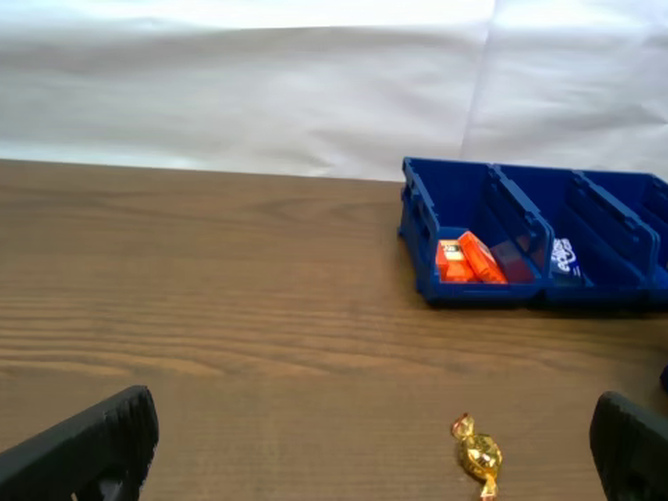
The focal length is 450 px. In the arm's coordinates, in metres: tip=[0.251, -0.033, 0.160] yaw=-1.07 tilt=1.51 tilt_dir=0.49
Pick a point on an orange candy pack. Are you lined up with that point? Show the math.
Orange candy pack: pixel (475, 249)
Spot straight below the gripper: below the picture
Gap right in the picture ≈ 0.103 m
Gap up in the picture ≈ 0.315 m
Picture right, in the arm's axes = (cos(yaw), sin(yaw)) = (cos(-1.07), sin(-1.07)) = (0.480, -0.877)
Picture up, in the arm's axes = (-sin(yaw), cos(yaw)) = (0.877, 0.480)
Move = gap right * picture right + gap up * picture up = 0.103 * (0.480, -0.877) + 0.315 * (0.877, 0.480) = (0.326, 0.061) m
Target = tip + move = (0.251, -0.033) + (0.326, 0.061) = (0.577, 0.028) m
Length of the move = sqrt(0.326^2 + 0.061^2) = 0.332 m
Lined up (within 0.02 m)? 0.332 >= 0.02, so no
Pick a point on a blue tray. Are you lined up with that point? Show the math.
Blue tray: pixel (523, 206)
Spot straight below the gripper: below the picture
Gap right in the picture ≈ 0.133 m
Gap up in the picture ≈ 0.309 m
Picture right, in the arm's axes = (cos(yaw), sin(yaw)) = (cos(-1.07), sin(-1.07)) = (0.480, -0.877)
Picture up, in the arm's axes = (-sin(yaw), cos(yaw)) = (0.877, 0.480)
Move = gap right * picture right + gap up * picture up = 0.133 * (0.480, -0.877) + 0.309 * (0.877, 0.480) = (0.335, 0.032) m
Target = tip + move = (0.251, -0.033) + (0.335, 0.032) = (0.586, -0.001) m
Length of the move = sqrt(0.335^2 + 0.032^2) = 0.337 m
Lined up (within 0.02 m)? 0.337 >= 0.02, so no
